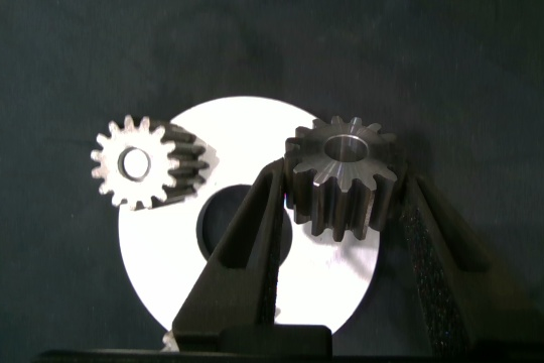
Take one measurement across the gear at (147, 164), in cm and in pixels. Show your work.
True span ≈ 3.8 cm
Edges: (140, 206), (156, 121)
Span in pixels = sqrt((156 - 140)^2 + (206 - 121)^2) = 86 px
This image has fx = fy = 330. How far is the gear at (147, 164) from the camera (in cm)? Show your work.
Distance = focal length * true span / span in pixels = 330 * 3.8 / 86 = 14.6 cm
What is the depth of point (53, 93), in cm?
18.4
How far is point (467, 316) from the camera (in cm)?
6.7
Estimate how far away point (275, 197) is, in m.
0.10
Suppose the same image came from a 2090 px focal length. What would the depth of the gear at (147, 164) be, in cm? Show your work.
Distance = focal length * true span / span in pixels = 2090 * 3.8 / 86 = 92.3 cm
